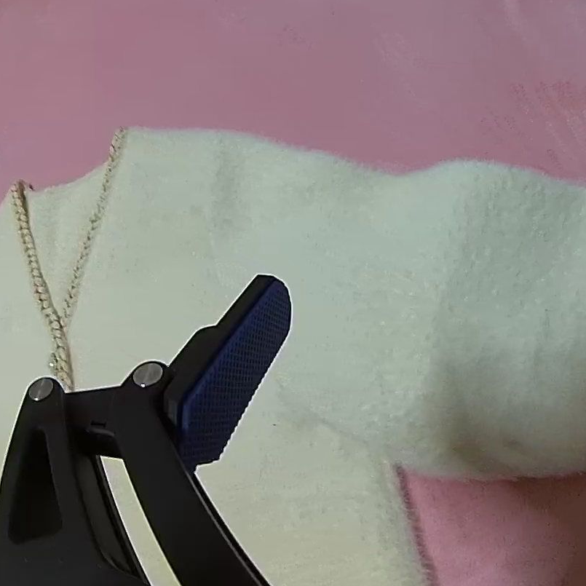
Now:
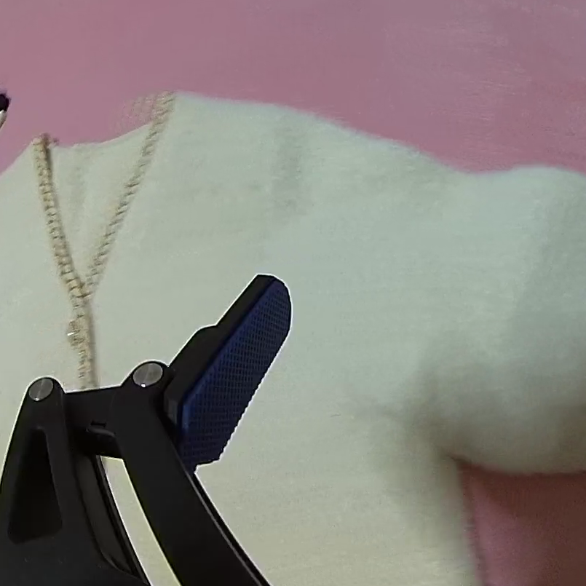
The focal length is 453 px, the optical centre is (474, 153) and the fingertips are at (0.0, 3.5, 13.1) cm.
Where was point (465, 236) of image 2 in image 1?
[388, 238]
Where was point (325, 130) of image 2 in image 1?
[259, 149]
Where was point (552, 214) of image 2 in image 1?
[470, 207]
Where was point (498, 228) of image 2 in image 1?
[418, 228]
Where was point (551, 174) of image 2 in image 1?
[470, 167]
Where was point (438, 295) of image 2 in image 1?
[365, 300]
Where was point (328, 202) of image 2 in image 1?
[264, 217]
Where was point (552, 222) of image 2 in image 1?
[471, 216]
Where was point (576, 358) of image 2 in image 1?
[510, 357]
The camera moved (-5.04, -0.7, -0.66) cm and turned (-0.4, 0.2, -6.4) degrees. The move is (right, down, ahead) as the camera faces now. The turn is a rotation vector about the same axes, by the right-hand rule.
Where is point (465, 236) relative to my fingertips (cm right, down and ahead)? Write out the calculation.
In image 1: (388, 238)
Lens distortion: small
With the camera's turn undone = (388, 238) rotated by (0.4, -0.2, 6.4) degrees = (378, 225)
Disparity in x = 378 - 465 = -87 px
Pixels from centre = 378 - 474 = -96 px
Depth = (focal length * move right - pixels from centre * move ahead) / disparity = (453 * (-5.04) - (-96) * (-0.66)) / (-87) = (-2283.12 - 63.36) / (-87) = -2346.48 / (-87) = 27.0 cm
Right of the camera = (x - centre x) * depth / focal length = (465 - 474) * 27.0 / 453 = -0.5 cm
Down from the camera = (y - centre y) * depth / focal length = (236 - 153) * 27.0 / 453 = 4.9 cm
Offset = (right, down, depth) - fingertips = (-0.5, 4.9, 27.0) - (0.0, 3.5, 13.1) = (-0.5, 1.4, 13.9) cm
Between the fingers? no
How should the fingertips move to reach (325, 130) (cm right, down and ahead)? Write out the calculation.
In image 1: (259, 149)
Lens distortion: too large to triangulate
Depth ~ 31.3 cm
Right of the camera ~ -10.7 cm
Down from the camera ~ -1.7 cm
Offset = (right, down, depth) - fingertips = (-10.7, -1.7, 31.3) - (0.0, 3.5, 13.1) = (-10.7, -5.2, 18.2) cm
Between the fingers? no
